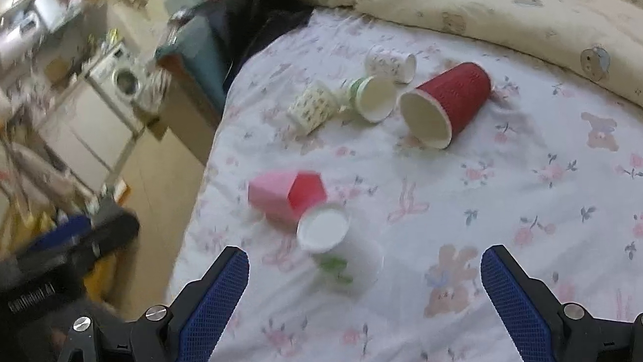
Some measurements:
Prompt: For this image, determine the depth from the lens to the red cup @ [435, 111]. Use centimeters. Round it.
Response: 35

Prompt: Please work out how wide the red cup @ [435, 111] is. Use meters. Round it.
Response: 0.08

